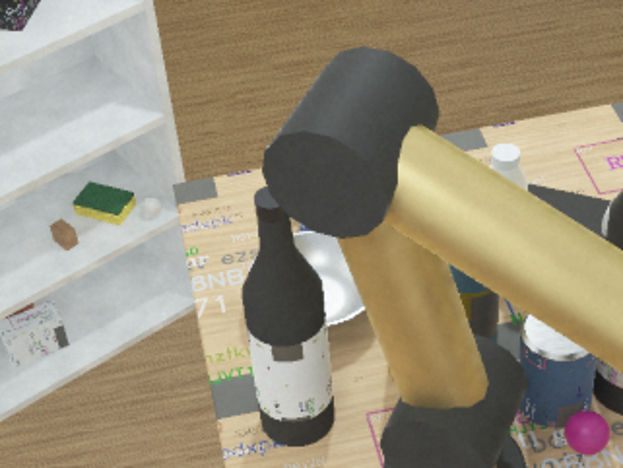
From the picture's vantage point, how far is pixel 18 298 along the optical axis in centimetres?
239.6

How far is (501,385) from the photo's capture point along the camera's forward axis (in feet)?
3.77

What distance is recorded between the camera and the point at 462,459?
3.667ft

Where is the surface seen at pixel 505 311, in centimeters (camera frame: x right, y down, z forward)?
(21.1, 8.4, 141.0)

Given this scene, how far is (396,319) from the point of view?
1.06 meters

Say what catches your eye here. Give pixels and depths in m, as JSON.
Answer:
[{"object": "bottle", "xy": [288, 333], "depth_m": 1.182}, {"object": "ball", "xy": [587, 432], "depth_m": 1.238}]

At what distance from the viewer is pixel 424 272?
1037mm

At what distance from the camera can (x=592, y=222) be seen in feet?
4.89

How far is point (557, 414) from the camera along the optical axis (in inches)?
50.03

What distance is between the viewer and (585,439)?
123.8 cm

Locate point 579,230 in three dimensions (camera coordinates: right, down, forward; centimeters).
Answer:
(20.0, -0.3, 97.0)
